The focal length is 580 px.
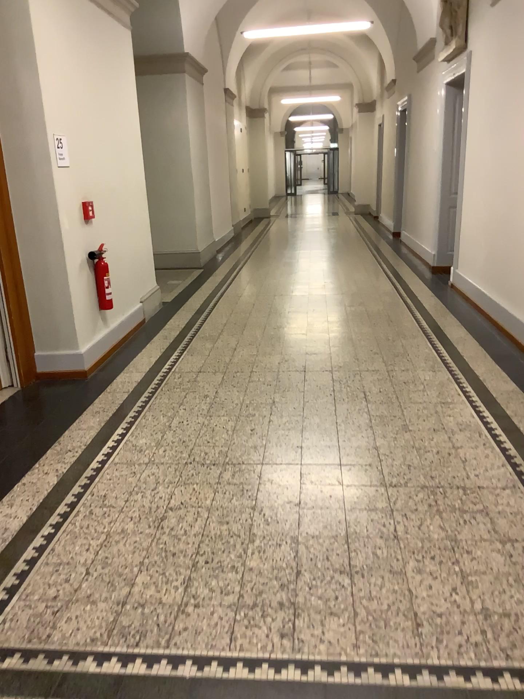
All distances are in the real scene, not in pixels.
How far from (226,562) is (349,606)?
0.50 metres

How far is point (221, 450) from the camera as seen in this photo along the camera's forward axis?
10.3 ft

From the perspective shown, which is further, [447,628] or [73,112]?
[73,112]

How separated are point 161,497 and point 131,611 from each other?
0.74 meters

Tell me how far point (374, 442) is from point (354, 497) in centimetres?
57

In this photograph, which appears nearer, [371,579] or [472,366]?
[371,579]

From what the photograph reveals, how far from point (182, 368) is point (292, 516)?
2.12 metres

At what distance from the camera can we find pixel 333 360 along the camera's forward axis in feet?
14.7

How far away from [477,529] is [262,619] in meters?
1.00

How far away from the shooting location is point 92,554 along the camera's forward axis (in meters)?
2.32

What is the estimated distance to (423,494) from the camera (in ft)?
8.68

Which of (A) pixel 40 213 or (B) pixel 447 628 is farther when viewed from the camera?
(A) pixel 40 213

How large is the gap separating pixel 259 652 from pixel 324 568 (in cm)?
46

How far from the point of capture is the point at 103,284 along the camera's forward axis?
15.4ft

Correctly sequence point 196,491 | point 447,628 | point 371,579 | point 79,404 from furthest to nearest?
point 79,404
point 196,491
point 371,579
point 447,628

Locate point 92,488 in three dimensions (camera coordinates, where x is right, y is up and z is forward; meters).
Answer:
(-0.81, -0.71, 2.80)

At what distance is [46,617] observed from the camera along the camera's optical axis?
2.00 meters

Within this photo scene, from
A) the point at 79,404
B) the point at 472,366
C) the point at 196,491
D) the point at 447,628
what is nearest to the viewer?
the point at 447,628

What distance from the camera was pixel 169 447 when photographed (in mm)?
3197

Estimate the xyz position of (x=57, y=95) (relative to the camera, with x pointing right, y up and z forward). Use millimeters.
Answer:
(-1419, 1716, 4051)

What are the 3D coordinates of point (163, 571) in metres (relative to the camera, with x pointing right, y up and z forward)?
(-0.37, -0.87, 2.21)

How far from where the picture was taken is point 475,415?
135 inches

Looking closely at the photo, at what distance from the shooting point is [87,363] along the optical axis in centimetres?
449
